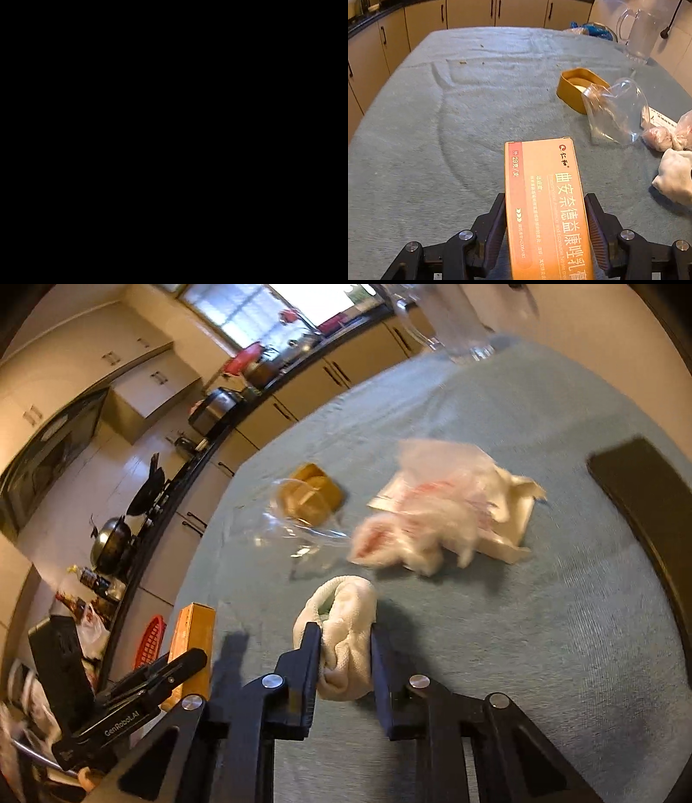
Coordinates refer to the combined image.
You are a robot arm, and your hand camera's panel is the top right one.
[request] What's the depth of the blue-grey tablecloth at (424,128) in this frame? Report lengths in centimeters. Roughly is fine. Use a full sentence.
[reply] From the viewpoint of this photo, the blue-grey tablecloth at (424,128) is 21 cm away.
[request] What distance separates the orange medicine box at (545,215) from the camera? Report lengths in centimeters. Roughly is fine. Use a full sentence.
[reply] The camera sees the orange medicine box at (545,215) at a depth of 10 cm.
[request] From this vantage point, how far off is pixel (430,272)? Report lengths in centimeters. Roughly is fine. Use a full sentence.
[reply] Measured from the camera, pixel (430,272) is 7 cm away.
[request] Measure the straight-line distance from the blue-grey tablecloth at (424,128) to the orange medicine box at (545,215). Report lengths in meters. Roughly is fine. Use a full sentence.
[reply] The orange medicine box at (545,215) lies at a distance from the blue-grey tablecloth at (424,128) of about 0.18 m.
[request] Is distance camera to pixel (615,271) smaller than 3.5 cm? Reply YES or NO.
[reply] NO
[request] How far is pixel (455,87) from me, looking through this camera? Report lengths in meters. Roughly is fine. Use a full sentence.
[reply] The estimated depth of pixel (455,87) from the camera is 0.27 m.
